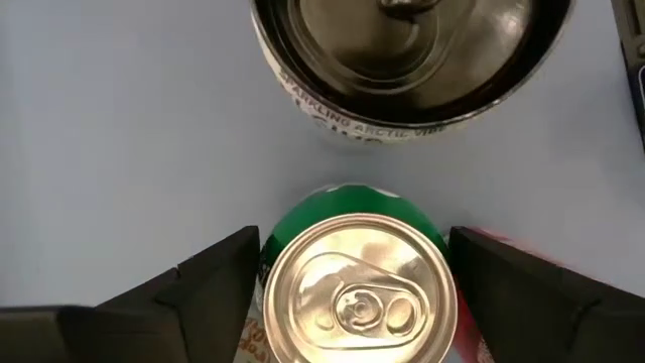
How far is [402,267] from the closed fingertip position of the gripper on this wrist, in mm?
24

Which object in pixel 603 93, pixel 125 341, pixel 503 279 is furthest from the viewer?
pixel 603 93

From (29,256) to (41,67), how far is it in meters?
0.12

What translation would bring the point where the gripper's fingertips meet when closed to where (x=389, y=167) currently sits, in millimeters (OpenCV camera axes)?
(31, -30, 99)

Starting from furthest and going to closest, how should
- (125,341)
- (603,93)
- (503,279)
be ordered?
(603,93)
(503,279)
(125,341)

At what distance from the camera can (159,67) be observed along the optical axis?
0.672 feet

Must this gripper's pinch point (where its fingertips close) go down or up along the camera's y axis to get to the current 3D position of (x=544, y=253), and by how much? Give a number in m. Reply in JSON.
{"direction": "down", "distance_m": 0.026}

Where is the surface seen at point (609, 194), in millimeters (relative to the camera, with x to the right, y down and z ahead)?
(184, 6, 209)

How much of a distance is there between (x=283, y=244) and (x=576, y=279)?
69mm

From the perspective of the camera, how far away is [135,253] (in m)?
0.22

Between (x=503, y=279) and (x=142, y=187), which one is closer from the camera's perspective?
(x=503, y=279)

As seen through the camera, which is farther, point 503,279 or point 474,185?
point 474,185

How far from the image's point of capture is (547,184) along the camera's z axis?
0.21 m

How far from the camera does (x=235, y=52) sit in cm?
20.3

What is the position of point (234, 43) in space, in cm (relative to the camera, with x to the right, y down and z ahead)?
(-5.7, -8.8, 20.3)

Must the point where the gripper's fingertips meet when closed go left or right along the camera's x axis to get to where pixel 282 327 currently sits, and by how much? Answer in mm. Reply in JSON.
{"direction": "left", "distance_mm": 22}

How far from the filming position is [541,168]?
20.8cm

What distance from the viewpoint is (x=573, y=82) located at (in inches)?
7.99

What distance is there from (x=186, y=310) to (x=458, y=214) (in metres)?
0.19

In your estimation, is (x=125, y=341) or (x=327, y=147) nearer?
(x=125, y=341)

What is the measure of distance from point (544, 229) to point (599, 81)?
99 mm

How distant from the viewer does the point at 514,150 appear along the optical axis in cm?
20.7

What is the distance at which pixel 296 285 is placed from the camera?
0.09 m

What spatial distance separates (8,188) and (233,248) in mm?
224

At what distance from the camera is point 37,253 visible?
0.22 meters

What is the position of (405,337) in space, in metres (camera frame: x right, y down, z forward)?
(0.022, 0.041, 0.089)

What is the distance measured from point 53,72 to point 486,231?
291 millimetres
